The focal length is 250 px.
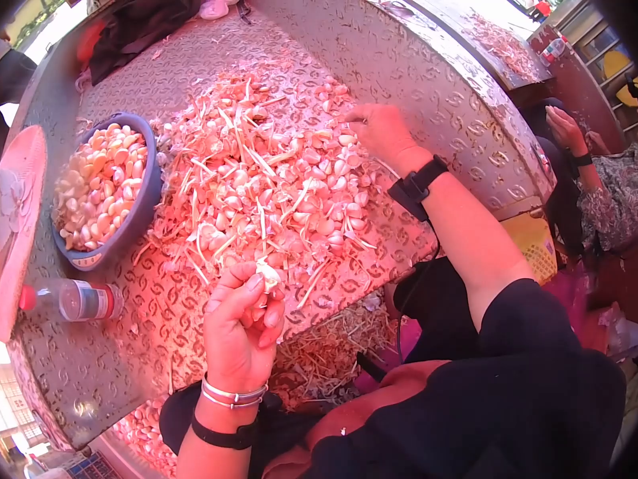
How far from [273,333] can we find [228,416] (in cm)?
9.7

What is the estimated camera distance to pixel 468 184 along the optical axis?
31.4 cm

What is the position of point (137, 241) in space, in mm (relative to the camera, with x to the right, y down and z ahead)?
(-327, 0, 357)

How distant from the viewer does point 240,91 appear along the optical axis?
421 mm

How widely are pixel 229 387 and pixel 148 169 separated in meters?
0.31

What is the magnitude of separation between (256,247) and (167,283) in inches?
6.86

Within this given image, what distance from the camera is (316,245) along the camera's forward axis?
36.2 centimetres

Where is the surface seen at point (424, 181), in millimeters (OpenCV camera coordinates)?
(129, -71, 274)

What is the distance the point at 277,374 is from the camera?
66.2 centimetres

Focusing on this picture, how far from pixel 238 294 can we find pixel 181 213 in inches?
9.81

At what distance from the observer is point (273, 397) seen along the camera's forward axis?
0.25 metres

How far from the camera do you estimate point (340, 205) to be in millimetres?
390

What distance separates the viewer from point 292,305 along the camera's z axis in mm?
365

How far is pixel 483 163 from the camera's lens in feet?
0.88

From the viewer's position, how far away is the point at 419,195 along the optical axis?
28.7 centimetres

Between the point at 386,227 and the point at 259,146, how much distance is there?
262 millimetres

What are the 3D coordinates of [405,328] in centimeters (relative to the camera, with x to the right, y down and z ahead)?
(27.2, 27.4, 70.1)

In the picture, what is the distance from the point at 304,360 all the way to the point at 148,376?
0.43 m
